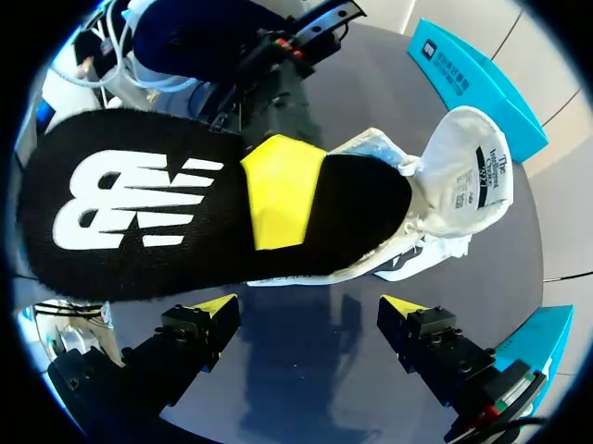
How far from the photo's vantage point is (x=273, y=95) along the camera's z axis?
0.061 m

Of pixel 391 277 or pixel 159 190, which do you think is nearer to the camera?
pixel 159 190

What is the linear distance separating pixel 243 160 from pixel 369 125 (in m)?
0.252

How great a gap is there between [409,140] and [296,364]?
34.0 centimetres

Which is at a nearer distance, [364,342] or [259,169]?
[259,169]

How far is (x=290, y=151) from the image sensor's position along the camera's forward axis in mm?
60

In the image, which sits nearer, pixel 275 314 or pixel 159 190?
pixel 159 190

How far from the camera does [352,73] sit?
0.283m

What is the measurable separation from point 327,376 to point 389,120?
0.366m

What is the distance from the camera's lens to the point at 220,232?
0.058 meters

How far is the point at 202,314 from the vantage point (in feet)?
0.226

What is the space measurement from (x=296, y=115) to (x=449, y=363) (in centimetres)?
10.1

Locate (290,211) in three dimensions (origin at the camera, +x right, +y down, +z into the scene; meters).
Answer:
(-0.006, -0.006, 0.067)

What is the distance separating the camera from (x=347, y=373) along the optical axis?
0.177 m

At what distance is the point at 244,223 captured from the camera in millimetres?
64

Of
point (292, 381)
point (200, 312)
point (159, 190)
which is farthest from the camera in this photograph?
point (292, 381)

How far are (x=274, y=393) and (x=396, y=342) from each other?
0.187 metres

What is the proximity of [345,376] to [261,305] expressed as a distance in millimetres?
130

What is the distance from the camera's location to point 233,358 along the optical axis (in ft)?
0.576

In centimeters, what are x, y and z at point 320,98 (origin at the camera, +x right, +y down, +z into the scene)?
(1.8, -20.5, 26.0)

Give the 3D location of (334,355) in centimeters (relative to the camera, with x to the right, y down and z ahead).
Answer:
(2.8, 14.3, 18.2)

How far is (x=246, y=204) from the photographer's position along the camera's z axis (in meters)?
0.065

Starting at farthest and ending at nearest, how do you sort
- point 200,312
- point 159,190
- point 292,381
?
point 292,381 → point 200,312 → point 159,190
